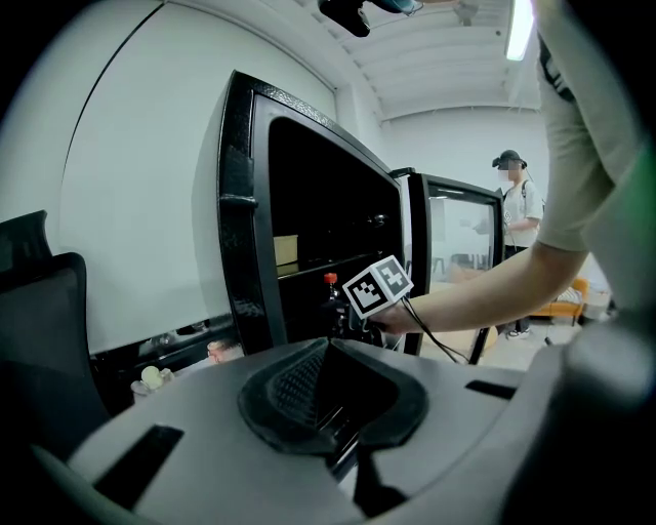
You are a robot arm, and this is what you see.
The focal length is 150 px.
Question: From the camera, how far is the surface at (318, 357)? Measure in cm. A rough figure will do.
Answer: 9

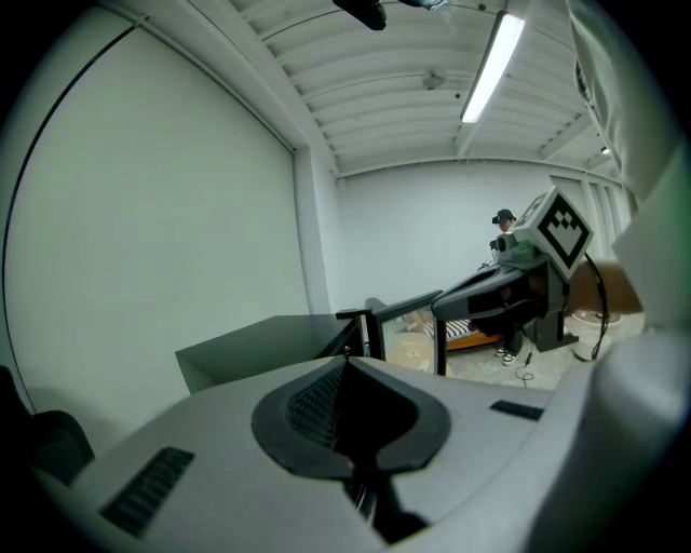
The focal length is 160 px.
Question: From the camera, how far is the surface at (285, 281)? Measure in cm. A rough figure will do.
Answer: 124

